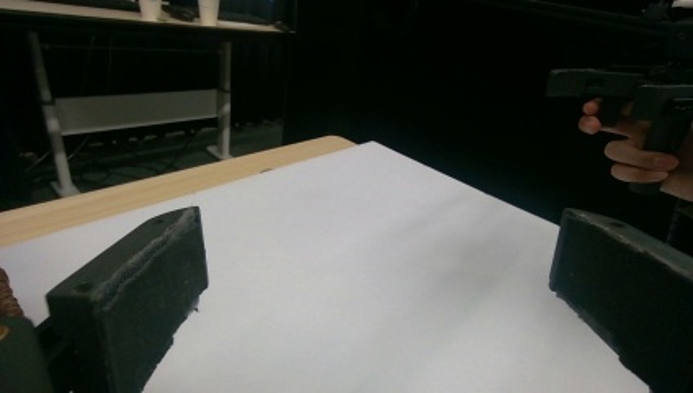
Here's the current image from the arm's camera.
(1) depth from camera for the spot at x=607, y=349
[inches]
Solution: Looks like 14.0 in.
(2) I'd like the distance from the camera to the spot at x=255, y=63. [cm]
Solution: It's 244.2 cm away.
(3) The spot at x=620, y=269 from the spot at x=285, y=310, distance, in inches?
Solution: Estimated: 11.6 in.
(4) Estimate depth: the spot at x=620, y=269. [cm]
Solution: 7.0 cm from the camera.
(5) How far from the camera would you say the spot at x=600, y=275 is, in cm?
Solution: 7.4 cm from the camera.
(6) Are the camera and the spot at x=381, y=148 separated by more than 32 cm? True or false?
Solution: true
